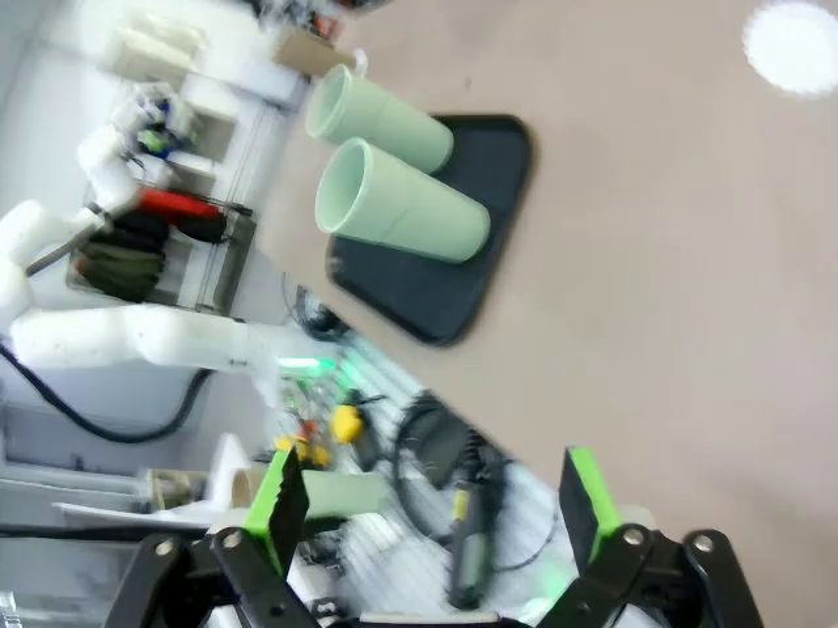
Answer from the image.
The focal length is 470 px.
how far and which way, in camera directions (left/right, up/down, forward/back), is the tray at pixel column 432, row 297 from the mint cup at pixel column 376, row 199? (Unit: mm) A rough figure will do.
right by 50 mm, down by 74 mm and forward by 149 mm
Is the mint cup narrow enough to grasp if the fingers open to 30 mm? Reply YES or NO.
NO
